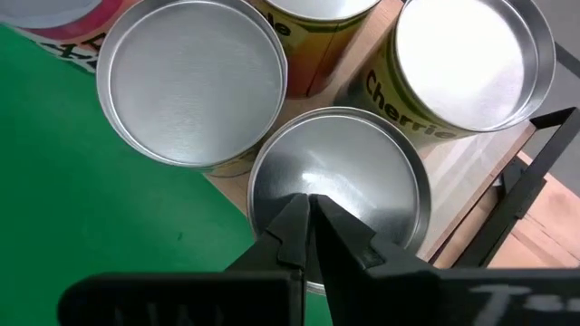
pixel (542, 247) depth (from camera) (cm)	38.0
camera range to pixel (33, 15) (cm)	11.8
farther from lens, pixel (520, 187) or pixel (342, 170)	pixel (520, 187)
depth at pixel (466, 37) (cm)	11.6
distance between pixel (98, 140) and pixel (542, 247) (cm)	56.3
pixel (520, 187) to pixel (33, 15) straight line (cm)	27.4
